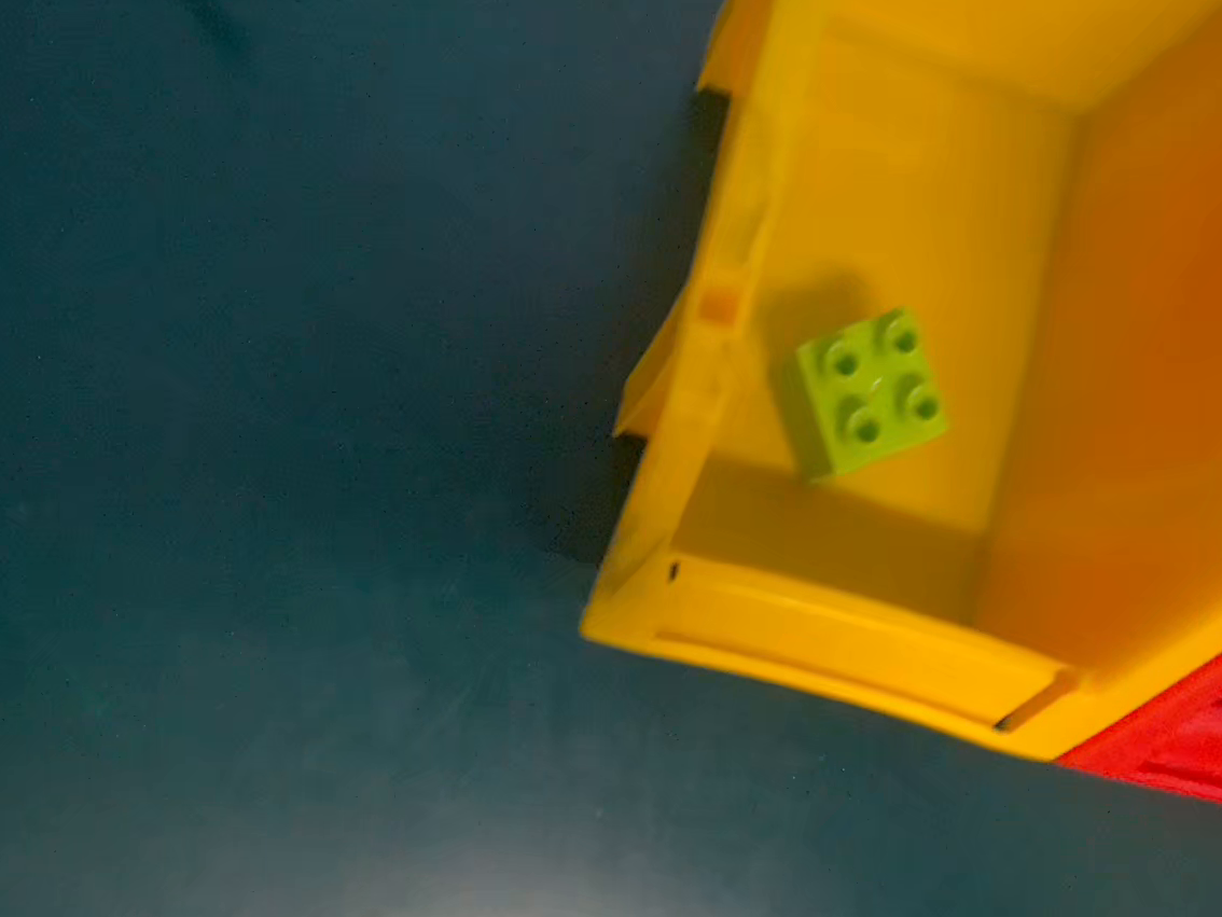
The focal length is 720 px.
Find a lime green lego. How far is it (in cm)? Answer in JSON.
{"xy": [869, 396], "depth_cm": 18.1}
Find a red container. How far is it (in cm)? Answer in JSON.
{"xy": [1220, 741], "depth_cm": 16.9}
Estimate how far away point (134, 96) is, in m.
0.19
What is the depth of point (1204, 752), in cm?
17.2
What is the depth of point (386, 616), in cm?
19.1
